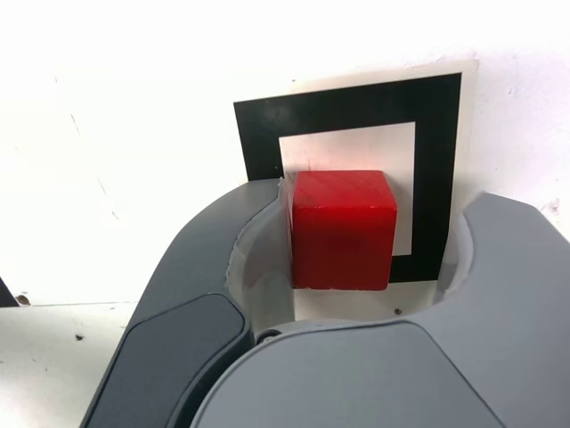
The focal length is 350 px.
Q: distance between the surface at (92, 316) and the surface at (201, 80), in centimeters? 17.0 cm or so.
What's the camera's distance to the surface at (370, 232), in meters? That's 0.129 m.
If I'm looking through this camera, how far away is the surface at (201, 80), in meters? Estimated at 0.154 m.
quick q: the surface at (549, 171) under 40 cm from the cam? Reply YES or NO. YES.
